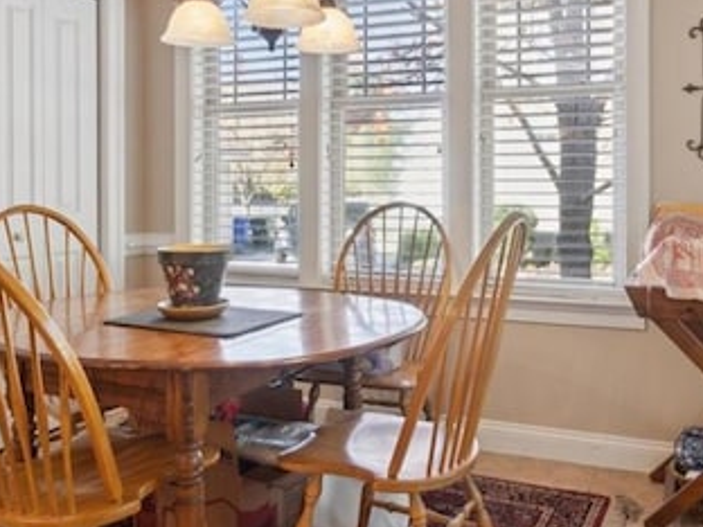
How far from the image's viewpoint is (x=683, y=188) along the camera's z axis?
260cm

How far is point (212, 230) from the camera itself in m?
3.78

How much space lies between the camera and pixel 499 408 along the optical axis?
10.0 feet

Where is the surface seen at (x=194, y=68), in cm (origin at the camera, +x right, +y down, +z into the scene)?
(-78, -100, 373)

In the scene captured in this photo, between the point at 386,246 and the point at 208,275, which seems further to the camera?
the point at 386,246

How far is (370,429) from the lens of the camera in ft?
6.60

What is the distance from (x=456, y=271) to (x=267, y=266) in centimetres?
102

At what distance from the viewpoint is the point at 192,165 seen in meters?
3.79

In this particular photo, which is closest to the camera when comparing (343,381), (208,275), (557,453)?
(208,275)

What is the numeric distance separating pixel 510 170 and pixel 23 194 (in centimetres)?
209

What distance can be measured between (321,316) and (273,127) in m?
1.66

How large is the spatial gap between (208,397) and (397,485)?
0.47m

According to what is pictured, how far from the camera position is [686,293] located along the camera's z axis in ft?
7.12

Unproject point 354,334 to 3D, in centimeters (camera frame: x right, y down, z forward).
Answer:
(2, 18, 187)

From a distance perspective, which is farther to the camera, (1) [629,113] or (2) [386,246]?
(2) [386,246]

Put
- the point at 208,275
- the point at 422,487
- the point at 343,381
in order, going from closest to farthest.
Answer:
the point at 422,487 → the point at 208,275 → the point at 343,381

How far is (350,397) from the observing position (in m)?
2.48

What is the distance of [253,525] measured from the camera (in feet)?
7.04

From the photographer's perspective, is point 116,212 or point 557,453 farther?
point 116,212

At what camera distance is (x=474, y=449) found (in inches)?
71.1

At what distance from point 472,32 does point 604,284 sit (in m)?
1.18

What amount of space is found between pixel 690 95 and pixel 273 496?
2004mm

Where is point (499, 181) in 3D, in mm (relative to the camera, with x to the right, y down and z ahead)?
(624, -347, 2976)
